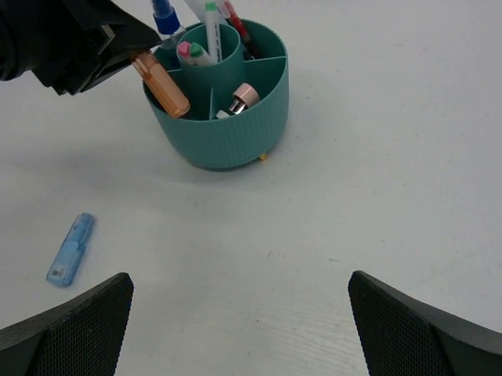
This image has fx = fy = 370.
If this photo were mirrored by mistake, on which side of the pink marker seen at (183, 49) would the blue marker seen at (63, 270) appear, left or right?
=> right
Suppose the robot is aiming for the pink marker seen at (183, 49) but is positioned above the blue marker seen at (63, 270) by mistake. To fix this, should it move left or right?
=> right
